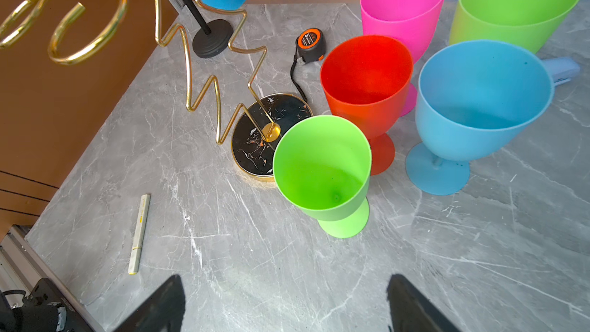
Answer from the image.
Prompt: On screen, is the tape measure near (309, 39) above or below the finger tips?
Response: In the image, the tape measure near (309, 39) is above the finger tips.

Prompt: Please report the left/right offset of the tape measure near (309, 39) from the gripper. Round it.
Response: Compared with the fingertips, the tape measure near (309, 39) sits off to the side by 4 cm right.

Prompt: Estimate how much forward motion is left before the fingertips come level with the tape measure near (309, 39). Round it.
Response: To be level with the tape measure near (309, 39), the gripper must still advance 43 cm.

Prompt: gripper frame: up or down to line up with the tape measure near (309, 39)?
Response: To aim directly at the tape measure near (309, 39), the end effector must shift, in its own frame, up.

